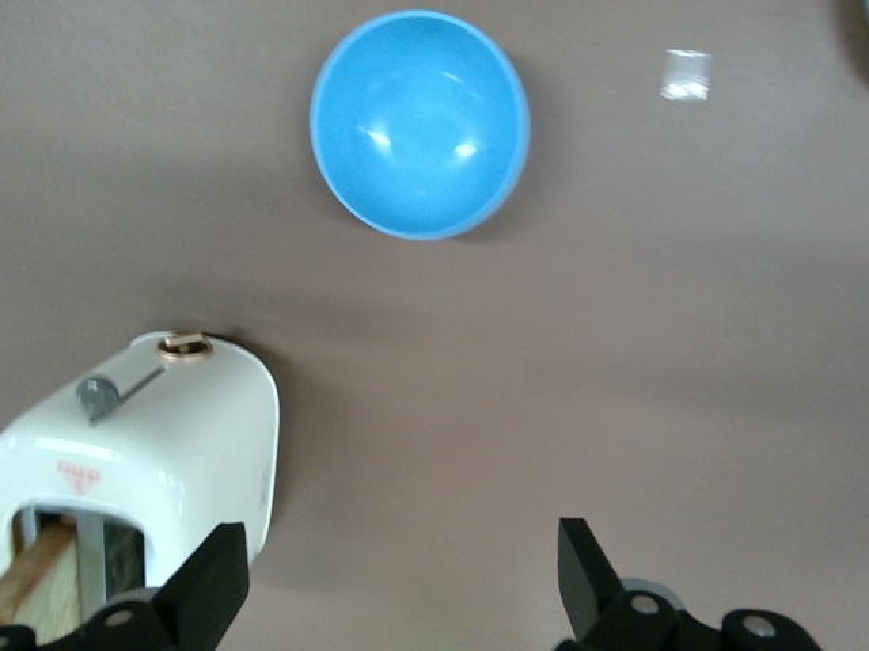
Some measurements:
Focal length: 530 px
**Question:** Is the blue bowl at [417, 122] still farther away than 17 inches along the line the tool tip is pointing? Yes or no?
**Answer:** No.

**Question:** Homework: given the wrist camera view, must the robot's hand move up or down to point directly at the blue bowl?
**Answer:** Up.

